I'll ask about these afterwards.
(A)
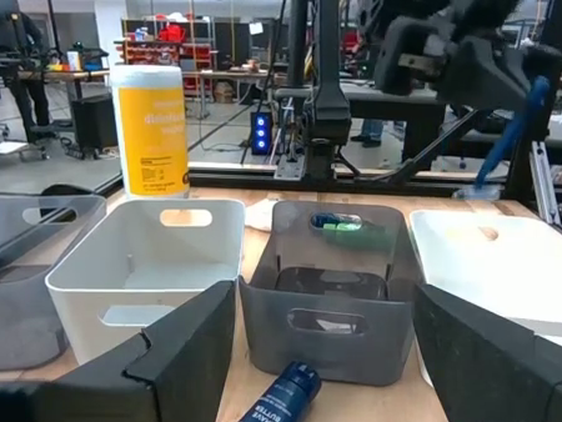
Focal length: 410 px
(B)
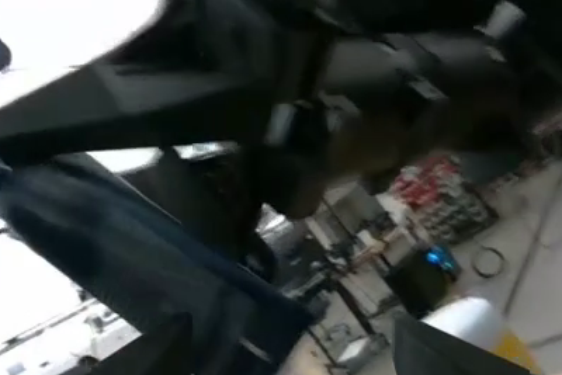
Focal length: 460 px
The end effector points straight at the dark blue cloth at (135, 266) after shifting 4.0 centimetres to the left and 1.2 centimetres up.
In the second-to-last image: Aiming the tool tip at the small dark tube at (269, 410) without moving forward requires 2.3 centimetres to the left and 14.8 centimetres down.
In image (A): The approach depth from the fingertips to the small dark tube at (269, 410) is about 11.3 centimetres.
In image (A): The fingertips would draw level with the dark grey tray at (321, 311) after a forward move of 15.8 centimetres.
